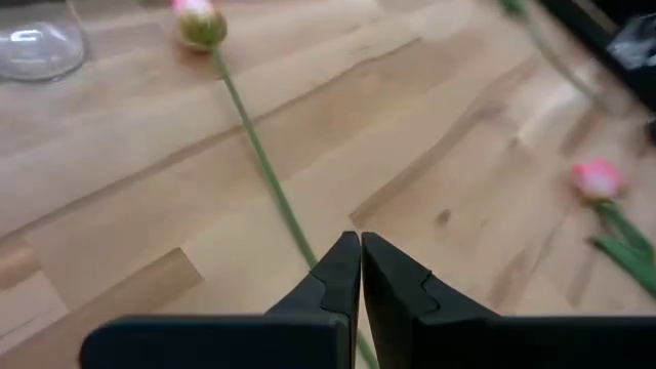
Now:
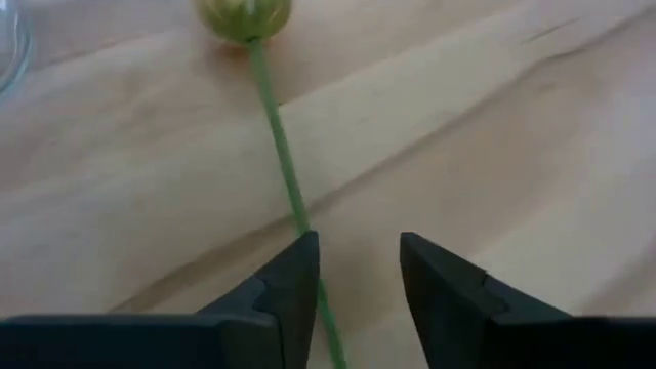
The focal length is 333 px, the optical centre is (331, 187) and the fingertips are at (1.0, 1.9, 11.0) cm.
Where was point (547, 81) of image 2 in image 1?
[366, 70]
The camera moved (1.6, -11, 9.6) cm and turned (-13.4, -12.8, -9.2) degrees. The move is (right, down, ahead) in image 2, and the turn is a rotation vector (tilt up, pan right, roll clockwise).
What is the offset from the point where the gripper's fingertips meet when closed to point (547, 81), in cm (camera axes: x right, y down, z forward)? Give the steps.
In image 1: (366, 70)
Lens distortion: small
Without the rotation = (366, 70) rotated by (13.4, 12.8, 9.2) degrees = (483, -23)
Parallax in y = -23 - 81 = -104 px
Pixels from centre = -23 - 187 = -210 px
Depth = (focal length × move down - pixels from centre × move ahead) / parallax = (333 × (-11) - (-210) × 9.6) / (-104) = (-3663 - (-2016)) / (-104) = -1647 / (-104) = 15.8 cm
Right of the camera ≈ 10.4 cm
Down from the camera ≈ -5.1 cm
From the fingertips = (right, down, depth) - fingertips = (10.4, -5.1, 15.8) - (1.0, 1.9, 11.0) = (9.4, -7.0, 4.8) cm
Would closing now pinch that exact spot? no
